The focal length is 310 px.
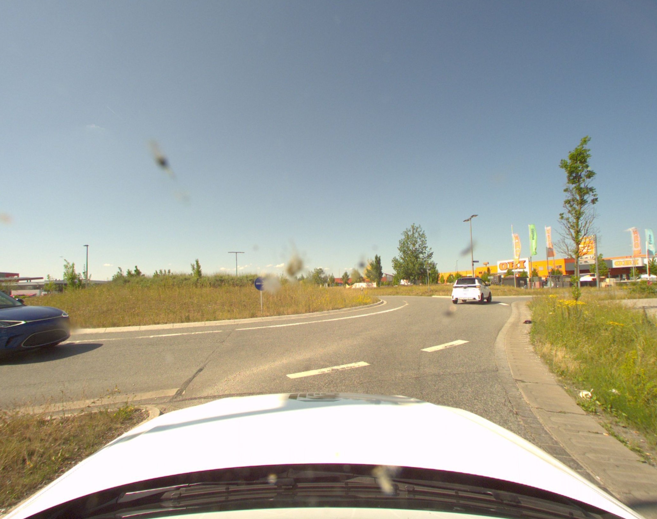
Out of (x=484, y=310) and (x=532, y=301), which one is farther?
(x=532, y=301)

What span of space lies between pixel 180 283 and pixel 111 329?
8005 millimetres

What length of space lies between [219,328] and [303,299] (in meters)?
6.61

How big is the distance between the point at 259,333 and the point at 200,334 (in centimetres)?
167

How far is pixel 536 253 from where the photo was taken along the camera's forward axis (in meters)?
46.0

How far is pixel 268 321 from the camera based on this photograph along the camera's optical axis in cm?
1084

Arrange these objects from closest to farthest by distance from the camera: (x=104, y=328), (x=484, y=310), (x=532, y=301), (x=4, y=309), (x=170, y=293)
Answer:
(x=4, y=309), (x=104, y=328), (x=484, y=310), (x=170, y=293), (x=532, y=301)

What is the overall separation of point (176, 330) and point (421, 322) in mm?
7626

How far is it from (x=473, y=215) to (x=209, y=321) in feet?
80.4

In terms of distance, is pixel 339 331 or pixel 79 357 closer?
pixel 79 357

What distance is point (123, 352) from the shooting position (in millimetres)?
6368

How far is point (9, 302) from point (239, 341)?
19.2ft

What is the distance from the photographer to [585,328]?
287 inches

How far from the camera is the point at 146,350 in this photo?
252 inches

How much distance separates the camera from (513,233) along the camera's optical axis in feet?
151

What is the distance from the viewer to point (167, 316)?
10737mm

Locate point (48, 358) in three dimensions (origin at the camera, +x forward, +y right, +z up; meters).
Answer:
(6.06, -5.91, -2.05)

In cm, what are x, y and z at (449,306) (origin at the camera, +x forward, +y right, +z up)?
(1587, 602, -237)

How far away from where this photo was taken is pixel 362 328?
9005mm

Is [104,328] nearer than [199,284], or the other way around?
[104,328]

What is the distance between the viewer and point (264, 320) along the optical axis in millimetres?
11180

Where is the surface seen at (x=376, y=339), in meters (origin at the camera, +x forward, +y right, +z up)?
(7.29, 1.12, -1.88)

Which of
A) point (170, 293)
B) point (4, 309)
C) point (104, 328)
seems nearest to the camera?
point (4, 309)
